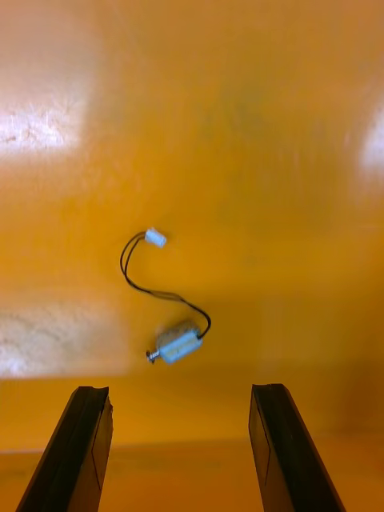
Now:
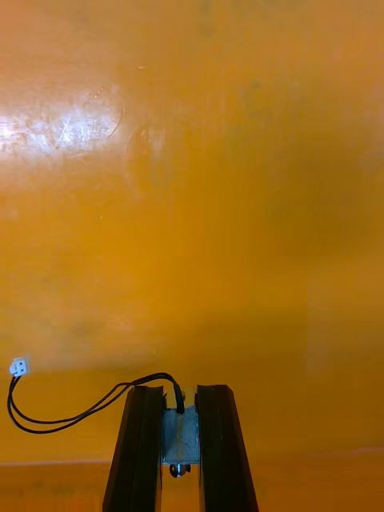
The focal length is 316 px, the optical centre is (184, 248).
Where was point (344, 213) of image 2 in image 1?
[297, 268]
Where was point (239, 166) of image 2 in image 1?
[224, 230]
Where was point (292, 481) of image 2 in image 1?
[243, 461]
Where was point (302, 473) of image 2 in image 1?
[251, 455]
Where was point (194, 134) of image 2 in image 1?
[193, 205]
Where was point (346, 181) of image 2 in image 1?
[301, 246]
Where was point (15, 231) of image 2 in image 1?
[40, 266]
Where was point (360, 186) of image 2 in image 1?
[310, 250]
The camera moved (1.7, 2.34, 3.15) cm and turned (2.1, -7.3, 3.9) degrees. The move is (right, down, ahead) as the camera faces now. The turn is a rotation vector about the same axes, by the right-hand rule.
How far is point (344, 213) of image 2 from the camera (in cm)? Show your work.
Match in image 1: (297, 268)
Lens distortion: small
With the camera's turn undone = (297, 268) rotated by (-2.1, 7.3, -3.9) degrees = (347, 272)
Disparity in y = 272 − 213 = 59 px
Pixels from centre = 272 − 248 = 24 px
Depth = (focal length × move down − pixels from centre × move ahead) ÷ disparity = (316 × 2.34 − 24 × 3.15) ÷ 59 = (739.44 − 75.6) ÷ 59 = 663.84 ÷ 59 = 11.3 cm
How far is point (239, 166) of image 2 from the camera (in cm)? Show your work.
Match in image 1: (224, 230)
Lens distortion: small
With the camera's turn undone = (224, 230) rotated by (-2.1, 7.3, -3.9) degrees = (265, 237)
Disparity in y = 237 − 166 = 71 px
Pixels from centre = 237 − 248 = -11 px
Depth = (focal length × move down − pixels from centre × move ahead) ÷ disparity = (316 × 2.34 − (-11) × 3.15) ÷ 71 = (739.44 − (-34.65)) ÷ 71 = 774.09 ÷ 71 = 10.9 cm
